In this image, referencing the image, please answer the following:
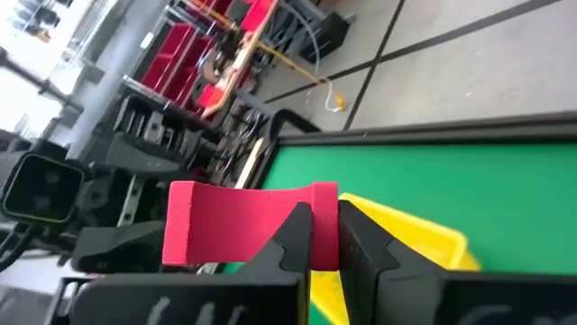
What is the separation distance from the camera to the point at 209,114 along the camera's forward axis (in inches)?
103.13

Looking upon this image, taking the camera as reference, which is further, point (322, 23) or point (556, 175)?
point (322, 23)

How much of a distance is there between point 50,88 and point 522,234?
4550 millimetres

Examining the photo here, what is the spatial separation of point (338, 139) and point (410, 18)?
6.649 ft

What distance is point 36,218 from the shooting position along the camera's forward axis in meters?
0.206

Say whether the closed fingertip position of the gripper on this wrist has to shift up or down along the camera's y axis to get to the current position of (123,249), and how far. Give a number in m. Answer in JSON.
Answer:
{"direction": "down", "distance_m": 0.040}

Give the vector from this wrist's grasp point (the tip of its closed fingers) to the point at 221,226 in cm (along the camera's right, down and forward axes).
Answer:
(-3.6, 0.4, -0.1)

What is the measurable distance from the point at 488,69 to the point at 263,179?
1.242 meters

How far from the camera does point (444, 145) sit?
1.048 feet

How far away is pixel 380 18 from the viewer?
2.456 meters

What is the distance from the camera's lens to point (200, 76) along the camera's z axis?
271.8 cm

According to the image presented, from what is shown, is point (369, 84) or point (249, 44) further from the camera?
point (249, 44)

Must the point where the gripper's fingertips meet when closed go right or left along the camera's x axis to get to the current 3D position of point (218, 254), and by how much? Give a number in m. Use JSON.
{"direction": "left", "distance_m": 0.036}

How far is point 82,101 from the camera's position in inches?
153.34

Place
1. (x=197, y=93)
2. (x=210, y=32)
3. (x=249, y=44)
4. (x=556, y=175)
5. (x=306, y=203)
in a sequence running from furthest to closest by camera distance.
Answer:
(x=210, y=32) → (x=197, y=93) → (x=249, y=44) → (x=556, y=175) → (x=306, y=203)

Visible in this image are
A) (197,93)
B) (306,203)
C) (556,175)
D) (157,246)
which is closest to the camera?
(306,203)

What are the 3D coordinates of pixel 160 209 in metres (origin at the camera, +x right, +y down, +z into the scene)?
(-0.112, 0.039, 0.252)

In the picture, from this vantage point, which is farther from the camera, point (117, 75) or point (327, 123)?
point (117, 75)

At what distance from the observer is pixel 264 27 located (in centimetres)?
252.6

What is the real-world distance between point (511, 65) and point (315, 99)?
1.702 metres

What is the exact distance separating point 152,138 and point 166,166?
56 mm

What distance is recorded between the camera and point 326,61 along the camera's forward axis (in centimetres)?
302.0

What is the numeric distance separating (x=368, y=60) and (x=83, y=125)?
3775 mm

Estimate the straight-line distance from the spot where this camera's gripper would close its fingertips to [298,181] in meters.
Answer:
0.441

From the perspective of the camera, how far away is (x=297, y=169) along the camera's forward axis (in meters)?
0.576

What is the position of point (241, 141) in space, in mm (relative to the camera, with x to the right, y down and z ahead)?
(-576, -279, 3478)

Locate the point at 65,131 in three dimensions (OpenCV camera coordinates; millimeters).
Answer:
(-2975, -443, 3830)
